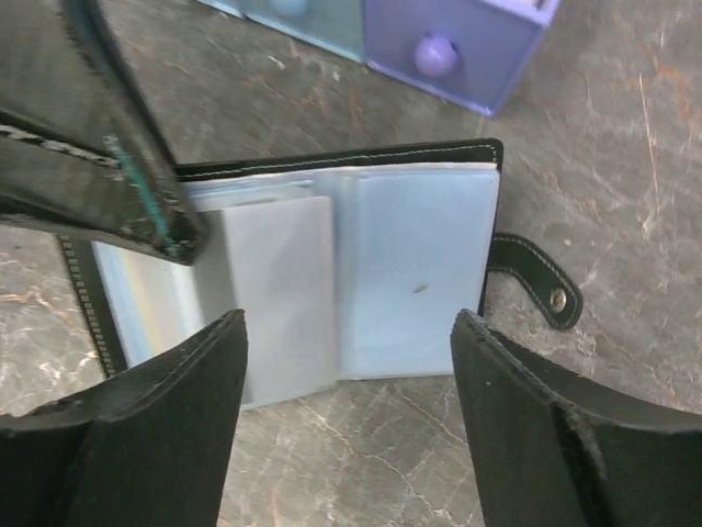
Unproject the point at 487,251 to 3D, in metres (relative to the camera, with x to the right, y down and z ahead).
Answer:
(0.053, -0.004, 0.184)

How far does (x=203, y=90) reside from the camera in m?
0.258

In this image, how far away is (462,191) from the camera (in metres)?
0.168

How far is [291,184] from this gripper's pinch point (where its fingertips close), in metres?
0.047

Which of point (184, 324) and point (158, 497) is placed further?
point (184, 324)

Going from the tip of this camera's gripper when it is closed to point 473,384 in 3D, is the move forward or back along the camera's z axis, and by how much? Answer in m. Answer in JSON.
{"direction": "back", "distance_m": 0.029}

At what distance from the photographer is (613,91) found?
24.1 centimetres

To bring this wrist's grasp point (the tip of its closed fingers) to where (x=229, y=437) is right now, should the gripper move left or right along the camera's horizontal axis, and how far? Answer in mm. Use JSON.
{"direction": "left", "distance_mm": 31}

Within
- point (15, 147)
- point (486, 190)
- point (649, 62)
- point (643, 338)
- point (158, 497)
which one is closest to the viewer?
point (158, 497)

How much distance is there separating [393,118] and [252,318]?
0.134 meters

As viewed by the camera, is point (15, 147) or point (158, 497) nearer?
point (158, 497)

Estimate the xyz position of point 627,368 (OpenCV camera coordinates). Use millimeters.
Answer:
(129, 49, 218)

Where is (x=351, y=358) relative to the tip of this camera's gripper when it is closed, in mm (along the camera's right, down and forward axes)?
(1, 23, 54)

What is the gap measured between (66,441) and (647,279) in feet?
0.799

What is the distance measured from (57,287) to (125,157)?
5.89 inches

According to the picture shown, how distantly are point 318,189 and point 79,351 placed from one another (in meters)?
0.163

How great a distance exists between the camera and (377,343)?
201 mm

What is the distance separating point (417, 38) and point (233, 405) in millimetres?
173

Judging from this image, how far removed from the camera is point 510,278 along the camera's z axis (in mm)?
229

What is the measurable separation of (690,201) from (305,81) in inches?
8.01

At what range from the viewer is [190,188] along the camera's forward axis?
5.75 inches

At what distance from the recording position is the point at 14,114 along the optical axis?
0.389 feet

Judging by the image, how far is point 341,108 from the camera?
0.820 feet

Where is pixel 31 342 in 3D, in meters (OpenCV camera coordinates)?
(-0.162, 0.040, 0.240)

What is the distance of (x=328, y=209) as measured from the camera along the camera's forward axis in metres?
0.162

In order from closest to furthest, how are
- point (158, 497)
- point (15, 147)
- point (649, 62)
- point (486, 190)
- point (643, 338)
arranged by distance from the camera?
point (158, 497) < point (15, 147) < point (486, 190) < point (643, 338) < point (649, 62)
